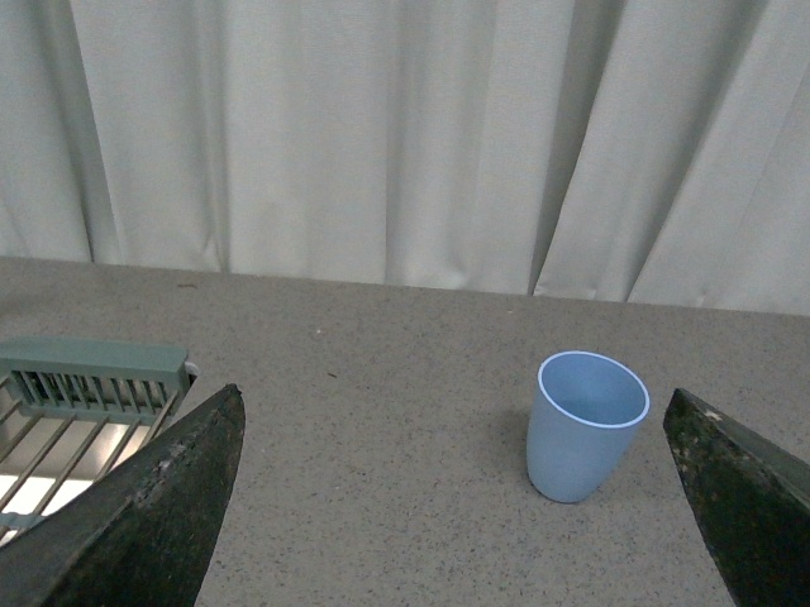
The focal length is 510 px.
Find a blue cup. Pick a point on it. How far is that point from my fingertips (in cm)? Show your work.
Where the fingertips would meet: at (448, 417), depth: about 10.2 cm
Blue cup: at (591, 401), depth: about 41.3 cm
Ahead = object depth - fingertip depth = 41.3 - 10.2 = 31.1 cm
Right of the fingertips: about 14.5 cm
Down from the fingertips: about 5.3 cm
Straight-line distance = sqrt(ahead^2 + right^2 + down^2) = sqrt(31.1^2 + 14.5^2 + 5.3^2) = 34.7 cm
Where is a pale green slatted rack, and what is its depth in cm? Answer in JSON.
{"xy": [119, 391], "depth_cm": 49.4}
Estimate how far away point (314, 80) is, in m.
0.531
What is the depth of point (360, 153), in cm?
57.2
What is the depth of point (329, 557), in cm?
35.6
